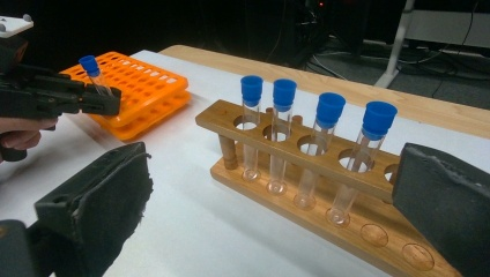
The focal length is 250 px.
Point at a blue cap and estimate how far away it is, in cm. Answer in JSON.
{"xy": [252, 81], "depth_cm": 18.2}
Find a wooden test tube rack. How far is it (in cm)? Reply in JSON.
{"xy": [380, 237], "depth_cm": 19.6}
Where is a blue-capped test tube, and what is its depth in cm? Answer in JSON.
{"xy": [380, 113], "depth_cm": 13.6}
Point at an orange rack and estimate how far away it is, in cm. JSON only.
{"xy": [151, 87], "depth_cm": 36.5}
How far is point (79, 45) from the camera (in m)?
1.06
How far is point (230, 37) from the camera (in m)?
1.59
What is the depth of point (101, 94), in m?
0.30
